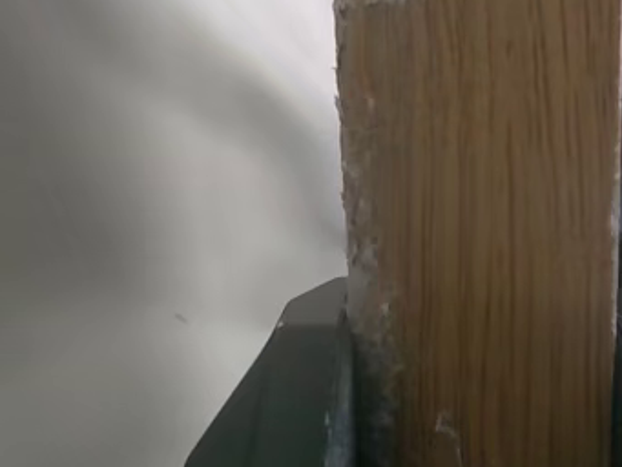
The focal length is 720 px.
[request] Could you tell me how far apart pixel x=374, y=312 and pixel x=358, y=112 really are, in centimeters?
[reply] I get 2.0 centimeters.
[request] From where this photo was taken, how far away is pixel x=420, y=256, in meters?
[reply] Depth: 0.069 meters.
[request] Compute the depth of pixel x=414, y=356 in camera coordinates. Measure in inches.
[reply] The depth is 2.7 inches.
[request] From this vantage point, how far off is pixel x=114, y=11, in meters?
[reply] Depth: 0.162 meters.
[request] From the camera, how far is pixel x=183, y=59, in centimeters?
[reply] Approximately 18.5 centimeters.
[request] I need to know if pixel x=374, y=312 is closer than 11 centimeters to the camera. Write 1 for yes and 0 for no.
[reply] 1
